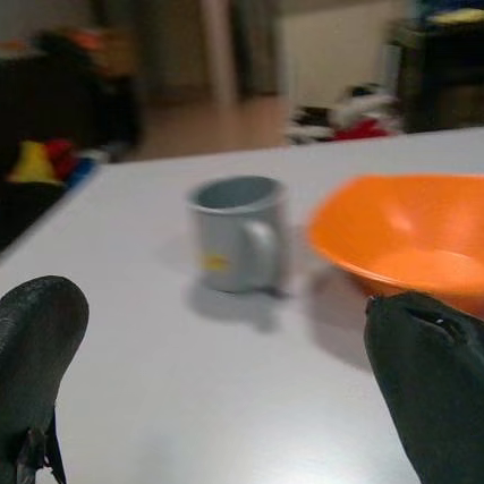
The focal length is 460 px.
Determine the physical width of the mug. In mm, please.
~68 mm
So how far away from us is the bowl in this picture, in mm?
~394 mm
